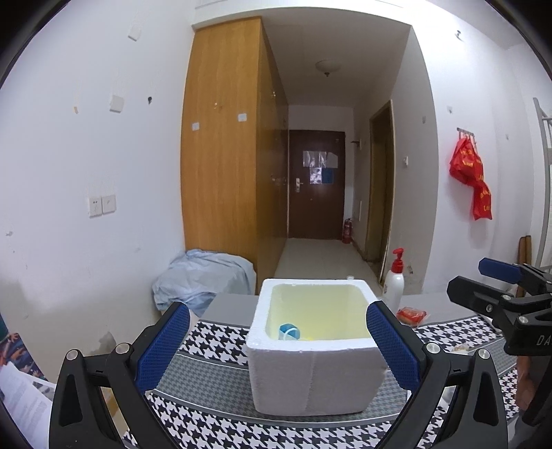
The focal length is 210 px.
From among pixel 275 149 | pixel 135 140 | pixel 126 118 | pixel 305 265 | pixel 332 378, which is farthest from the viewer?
pixel 305 265

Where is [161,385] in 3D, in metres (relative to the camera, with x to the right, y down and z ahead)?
(-0.210, 0.262, 0.275)

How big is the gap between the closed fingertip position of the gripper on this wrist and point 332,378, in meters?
0.164

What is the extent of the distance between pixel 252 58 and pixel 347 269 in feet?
8.290

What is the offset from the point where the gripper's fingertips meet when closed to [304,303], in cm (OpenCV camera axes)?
(4.7, 7.6, 22.6)

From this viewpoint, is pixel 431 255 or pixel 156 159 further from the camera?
pixel 431 255

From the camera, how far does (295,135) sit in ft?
11.741

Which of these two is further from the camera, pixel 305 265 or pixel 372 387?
pixel 305 265

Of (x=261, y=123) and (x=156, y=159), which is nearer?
(x=156, y=159)

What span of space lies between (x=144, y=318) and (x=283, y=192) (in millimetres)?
2604

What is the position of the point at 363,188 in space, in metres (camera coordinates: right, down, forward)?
(1.314, -0.793, 2.992)

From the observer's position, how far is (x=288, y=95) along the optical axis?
2978mm

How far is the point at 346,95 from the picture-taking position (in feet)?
8.978

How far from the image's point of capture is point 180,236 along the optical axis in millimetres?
1506

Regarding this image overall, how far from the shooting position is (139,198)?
3.357 ft

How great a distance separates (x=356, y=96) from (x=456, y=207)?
104.21 inches

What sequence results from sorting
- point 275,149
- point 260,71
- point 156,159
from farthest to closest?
point 275,149, point 260,71, point 156,159

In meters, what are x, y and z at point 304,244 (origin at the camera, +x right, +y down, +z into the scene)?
(0.459, 0.068, 3.683)

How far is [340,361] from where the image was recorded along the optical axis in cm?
20.0

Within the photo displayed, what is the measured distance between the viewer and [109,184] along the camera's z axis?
77.9 cm

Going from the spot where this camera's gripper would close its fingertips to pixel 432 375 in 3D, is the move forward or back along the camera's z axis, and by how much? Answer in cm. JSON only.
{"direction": "back", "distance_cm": 8.3}

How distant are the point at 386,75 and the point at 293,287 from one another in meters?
2.575

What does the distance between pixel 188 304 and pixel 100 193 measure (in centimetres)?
75.6

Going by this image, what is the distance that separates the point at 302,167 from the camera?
12.175 feet

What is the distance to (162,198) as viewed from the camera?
1.242 metres

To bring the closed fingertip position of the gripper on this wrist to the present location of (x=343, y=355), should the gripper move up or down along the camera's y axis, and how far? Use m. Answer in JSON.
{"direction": "down", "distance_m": 0.089}

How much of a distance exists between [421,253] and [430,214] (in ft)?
1.036
